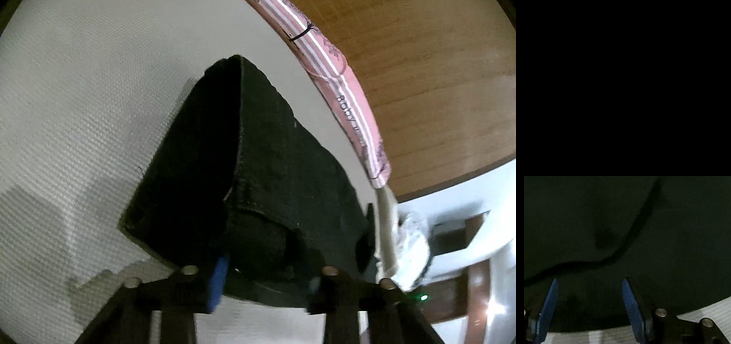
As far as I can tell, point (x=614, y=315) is 14.9 cm from the camera.
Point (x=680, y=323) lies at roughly 8.4 cm from the camera.
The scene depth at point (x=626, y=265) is 16.2 cm.
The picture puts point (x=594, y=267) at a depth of 16.7 cm.
